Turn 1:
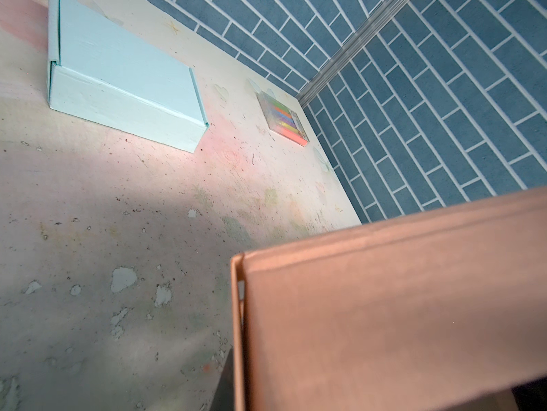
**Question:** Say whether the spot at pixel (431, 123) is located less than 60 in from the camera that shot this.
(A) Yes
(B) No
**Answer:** A

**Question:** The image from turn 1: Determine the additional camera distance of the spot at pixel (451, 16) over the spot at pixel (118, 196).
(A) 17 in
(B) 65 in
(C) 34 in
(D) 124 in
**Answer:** A

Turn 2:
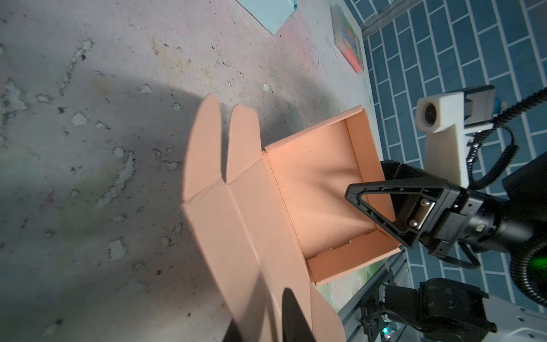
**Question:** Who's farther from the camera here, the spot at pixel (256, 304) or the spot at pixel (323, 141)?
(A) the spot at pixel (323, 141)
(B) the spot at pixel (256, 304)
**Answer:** A

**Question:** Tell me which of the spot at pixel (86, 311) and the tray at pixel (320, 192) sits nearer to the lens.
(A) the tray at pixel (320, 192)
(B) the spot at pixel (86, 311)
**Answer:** B

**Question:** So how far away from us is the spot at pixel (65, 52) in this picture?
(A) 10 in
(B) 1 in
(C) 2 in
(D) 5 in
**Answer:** D

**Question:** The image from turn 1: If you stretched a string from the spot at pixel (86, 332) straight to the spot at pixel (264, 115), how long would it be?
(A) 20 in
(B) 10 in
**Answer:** A

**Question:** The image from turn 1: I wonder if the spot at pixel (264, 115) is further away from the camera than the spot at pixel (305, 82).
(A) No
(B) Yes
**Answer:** A

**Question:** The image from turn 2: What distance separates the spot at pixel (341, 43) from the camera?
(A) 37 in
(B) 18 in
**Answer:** B

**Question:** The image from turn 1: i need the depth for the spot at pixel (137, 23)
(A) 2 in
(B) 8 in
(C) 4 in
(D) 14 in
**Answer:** D

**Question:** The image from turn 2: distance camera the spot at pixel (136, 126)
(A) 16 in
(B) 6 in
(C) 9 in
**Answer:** B

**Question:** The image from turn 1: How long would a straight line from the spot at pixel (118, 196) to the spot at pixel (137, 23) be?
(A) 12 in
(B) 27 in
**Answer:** A

